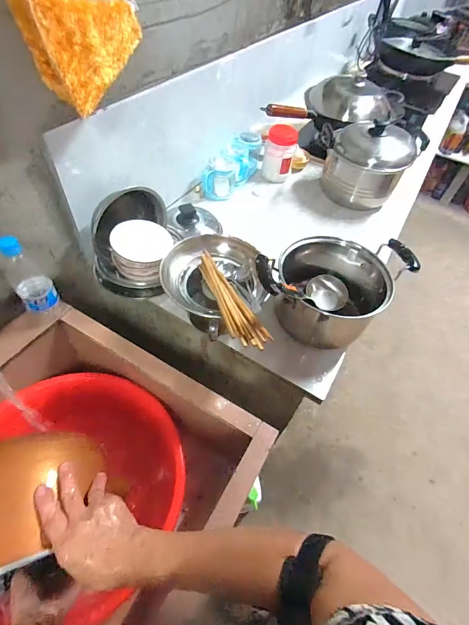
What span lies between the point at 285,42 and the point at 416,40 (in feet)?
3.391

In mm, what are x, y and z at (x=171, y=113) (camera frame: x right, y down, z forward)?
(-153, -485, 803)

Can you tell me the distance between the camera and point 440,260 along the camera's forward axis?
2.338 metres

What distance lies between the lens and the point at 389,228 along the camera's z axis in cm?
99.2

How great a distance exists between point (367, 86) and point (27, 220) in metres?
1.254

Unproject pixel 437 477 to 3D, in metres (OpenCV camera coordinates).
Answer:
(0.817, 0.665, 1.324)

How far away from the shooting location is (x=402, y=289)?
89.62 inches

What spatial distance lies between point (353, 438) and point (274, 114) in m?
1.275

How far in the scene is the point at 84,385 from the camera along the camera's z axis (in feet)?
2.181

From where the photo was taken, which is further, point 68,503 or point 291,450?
point 291,450

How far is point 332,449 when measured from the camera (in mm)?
1382

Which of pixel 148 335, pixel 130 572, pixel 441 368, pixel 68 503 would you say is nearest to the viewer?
pixel 130 572

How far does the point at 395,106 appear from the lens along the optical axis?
128.5 centimetres

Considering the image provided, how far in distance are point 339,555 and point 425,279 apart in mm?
2368

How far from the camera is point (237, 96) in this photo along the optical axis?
1.028 meters

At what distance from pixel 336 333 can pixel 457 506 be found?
1.128m

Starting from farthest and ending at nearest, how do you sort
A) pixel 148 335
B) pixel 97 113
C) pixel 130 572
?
1. pixel 148 335
2. pixel 97 113
3. pixel 130 572

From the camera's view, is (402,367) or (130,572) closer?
(130,572)

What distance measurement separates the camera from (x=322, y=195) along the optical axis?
1086 mm

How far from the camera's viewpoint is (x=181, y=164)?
0.923 meters

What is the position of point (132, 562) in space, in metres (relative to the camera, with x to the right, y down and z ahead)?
(-0.109, 0.266, 0.351)

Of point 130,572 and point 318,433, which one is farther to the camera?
point 318,433

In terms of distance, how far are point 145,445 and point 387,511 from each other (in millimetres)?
1060
